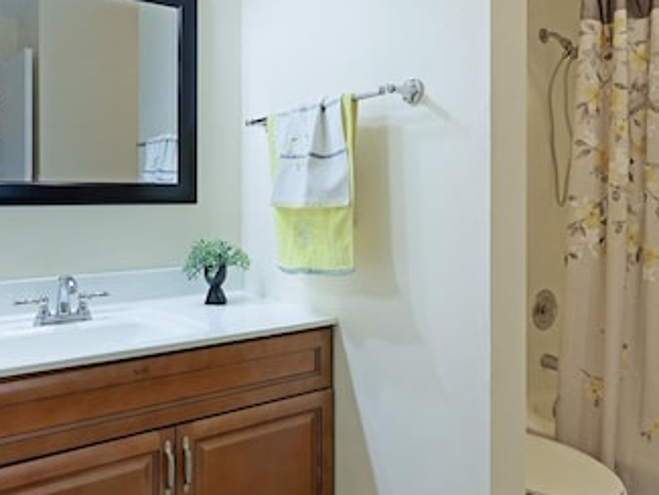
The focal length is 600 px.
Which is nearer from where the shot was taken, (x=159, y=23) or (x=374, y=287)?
(x=374, y=287)

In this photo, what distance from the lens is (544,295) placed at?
277 cm

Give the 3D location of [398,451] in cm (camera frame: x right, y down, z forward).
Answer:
(17, 51, 156)

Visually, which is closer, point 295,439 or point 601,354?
point 295,439

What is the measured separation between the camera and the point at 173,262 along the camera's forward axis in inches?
82.0

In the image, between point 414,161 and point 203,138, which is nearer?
point 414,161

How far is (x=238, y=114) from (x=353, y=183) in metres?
0.81

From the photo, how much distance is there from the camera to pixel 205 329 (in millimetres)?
1588

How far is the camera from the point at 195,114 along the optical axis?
2072 millimetres

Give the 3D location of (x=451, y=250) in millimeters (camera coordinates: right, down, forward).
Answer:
(278, 3, 1390)

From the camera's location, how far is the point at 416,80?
143 cm

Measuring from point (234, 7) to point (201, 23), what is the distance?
15 cm

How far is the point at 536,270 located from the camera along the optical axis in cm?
279

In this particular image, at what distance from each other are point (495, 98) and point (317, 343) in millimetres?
839

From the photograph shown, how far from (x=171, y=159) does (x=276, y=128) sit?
1.55ft

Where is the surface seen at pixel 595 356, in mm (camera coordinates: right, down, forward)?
(957, 384, 2232)

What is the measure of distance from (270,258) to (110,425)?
82 cm

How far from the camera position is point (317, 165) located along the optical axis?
1609 mm

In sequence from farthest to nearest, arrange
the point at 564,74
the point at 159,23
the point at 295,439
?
the point at 564,74 > the point at 159,23 > the point at 295,439

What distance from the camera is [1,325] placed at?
1.70 metres

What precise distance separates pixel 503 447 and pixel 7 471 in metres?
1.04

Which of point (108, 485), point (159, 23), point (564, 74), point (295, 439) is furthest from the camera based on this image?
point (564, 74)

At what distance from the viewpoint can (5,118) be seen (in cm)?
172
